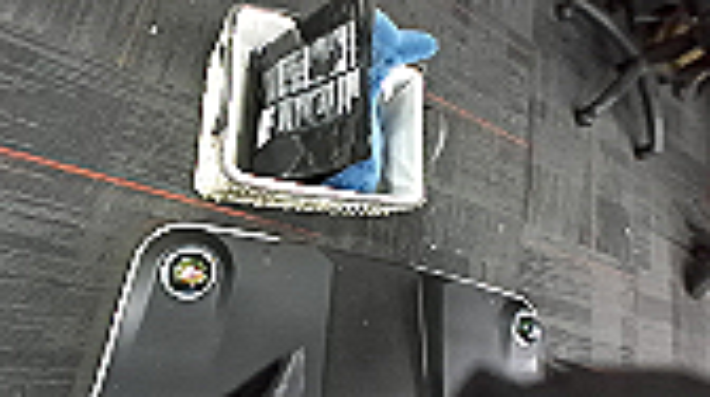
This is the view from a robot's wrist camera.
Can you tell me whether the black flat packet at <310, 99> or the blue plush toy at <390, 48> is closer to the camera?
The black flat packet, by the look of it.

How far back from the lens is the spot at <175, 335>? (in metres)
I'd estimate 0.389 m.

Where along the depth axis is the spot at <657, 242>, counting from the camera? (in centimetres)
It's roughly 154.4 cm from the lens.

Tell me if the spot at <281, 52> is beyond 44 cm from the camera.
yes

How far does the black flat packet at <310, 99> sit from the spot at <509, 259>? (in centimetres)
Estimated: 79.1 cm.

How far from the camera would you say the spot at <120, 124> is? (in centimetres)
I'd estimate 63.5 cm.

